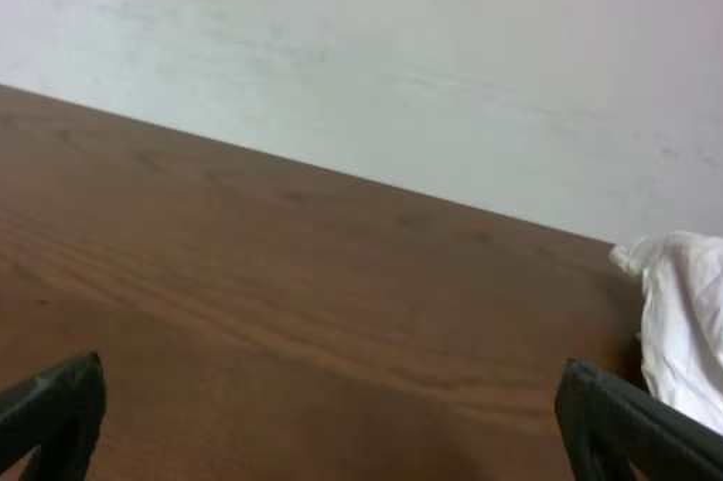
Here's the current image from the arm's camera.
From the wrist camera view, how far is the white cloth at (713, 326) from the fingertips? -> Close to 32.2 cm.
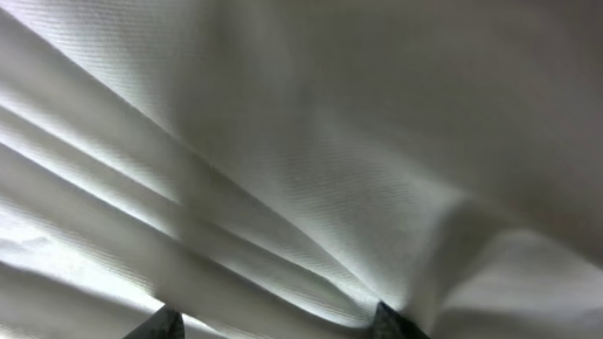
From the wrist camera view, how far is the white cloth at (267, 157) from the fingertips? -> Close to 4.7 cm.
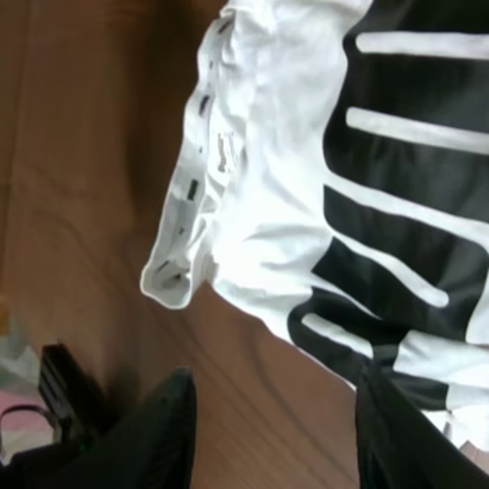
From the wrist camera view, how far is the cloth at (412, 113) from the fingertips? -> Close to 10.7 cm.
